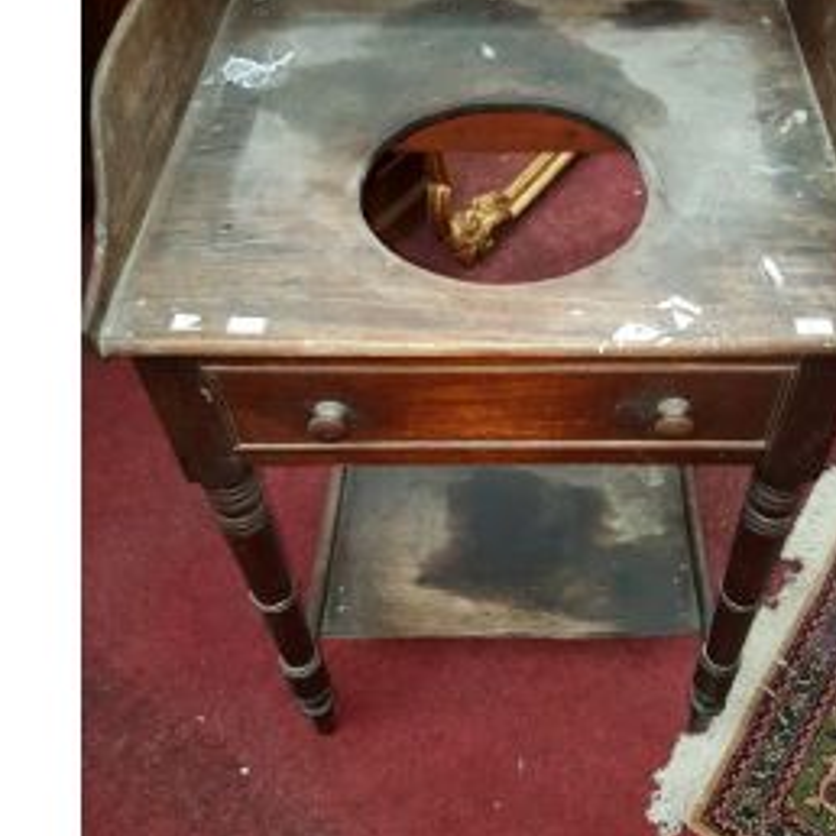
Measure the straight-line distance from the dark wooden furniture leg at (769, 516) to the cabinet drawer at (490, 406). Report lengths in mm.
roughly 293mm
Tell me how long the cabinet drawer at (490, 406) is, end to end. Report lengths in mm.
I'd say 462mm.
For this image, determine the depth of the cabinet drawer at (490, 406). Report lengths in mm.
The cabinet drawer at (490, 406) sits about 1128mm away.
